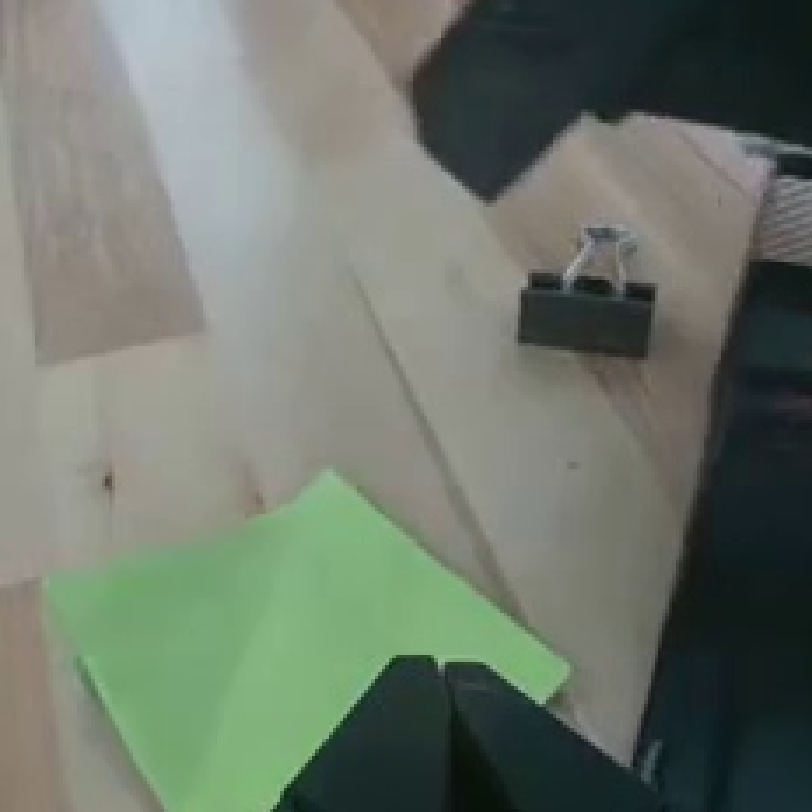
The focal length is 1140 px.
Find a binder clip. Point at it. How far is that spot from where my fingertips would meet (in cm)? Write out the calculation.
Where the fingertips would meet: pixel (443, 705), depth ≈ 10.9 cm
Binder clip: pixel (589, 313), depth ≈ 28.8 cm
Forward = object depth - fingertip depth = 28.8 - 10.9 = 17.9 cm
Right of the fingertips ≈ 5.4 cm
Down from the fingertips ≈ -6.9 cm
Distance = √(forward² + right² + down²) = √(17.9² + 5.4² + (-6.9)²) = 19.9 cm
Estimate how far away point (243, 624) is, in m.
0.234
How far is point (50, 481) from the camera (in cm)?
26.8
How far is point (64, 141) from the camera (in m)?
0.384
